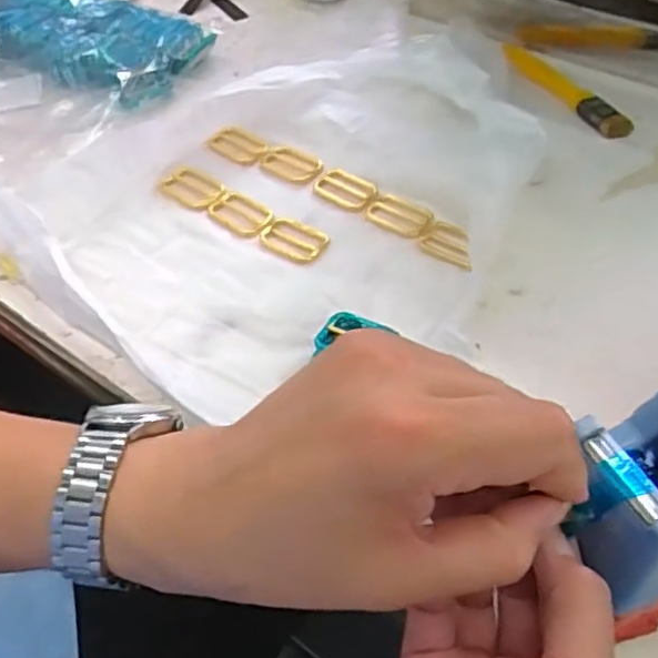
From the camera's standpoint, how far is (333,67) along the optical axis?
1.948 ft

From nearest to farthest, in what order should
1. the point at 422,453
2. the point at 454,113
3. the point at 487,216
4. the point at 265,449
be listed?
1. the point at 422,453
2. the point at 265,449
3. the point at 487,216
4. the point at 454,113

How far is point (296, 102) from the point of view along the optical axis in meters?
0.557

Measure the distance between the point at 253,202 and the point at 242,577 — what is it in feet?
1.094

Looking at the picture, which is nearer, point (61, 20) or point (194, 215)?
point (194, 215)

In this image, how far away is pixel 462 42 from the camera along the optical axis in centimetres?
59.4

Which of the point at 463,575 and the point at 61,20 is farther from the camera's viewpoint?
the point at 61,20

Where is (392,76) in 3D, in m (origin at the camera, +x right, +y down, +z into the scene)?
(0.052, -0.208, 0.581)

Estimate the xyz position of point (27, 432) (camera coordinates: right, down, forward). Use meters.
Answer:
(-0.126, 0.043, 0.295)

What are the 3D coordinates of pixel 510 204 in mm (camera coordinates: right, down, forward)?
(124, -85, 481)

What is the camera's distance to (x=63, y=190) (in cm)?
50.0

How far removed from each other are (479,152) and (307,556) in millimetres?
361

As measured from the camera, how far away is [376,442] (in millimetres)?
203

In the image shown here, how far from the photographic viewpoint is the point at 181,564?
9.30 inches

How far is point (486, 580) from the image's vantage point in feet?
0.765

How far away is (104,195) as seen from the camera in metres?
0.505

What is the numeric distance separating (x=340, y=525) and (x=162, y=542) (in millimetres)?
66

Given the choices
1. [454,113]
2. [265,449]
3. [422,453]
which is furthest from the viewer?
[454,113]

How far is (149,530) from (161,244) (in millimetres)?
282

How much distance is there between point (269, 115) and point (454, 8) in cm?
22.3

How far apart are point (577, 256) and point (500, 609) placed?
0.258 metres

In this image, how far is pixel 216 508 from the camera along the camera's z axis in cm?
22.8

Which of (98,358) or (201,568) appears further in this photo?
(98,358)
